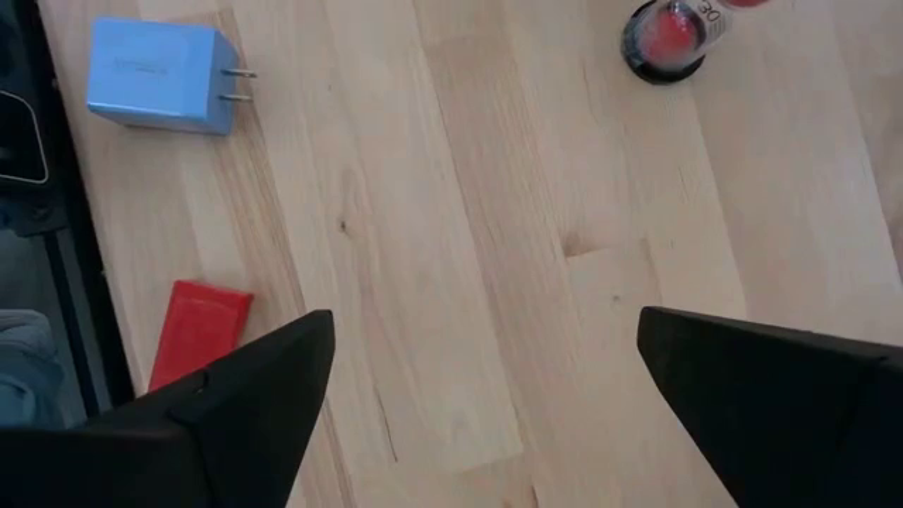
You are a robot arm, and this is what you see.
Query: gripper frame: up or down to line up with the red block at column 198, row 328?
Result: Down
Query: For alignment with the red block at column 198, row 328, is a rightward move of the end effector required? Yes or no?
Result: No
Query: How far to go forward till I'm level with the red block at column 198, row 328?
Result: 10.0 centimeters
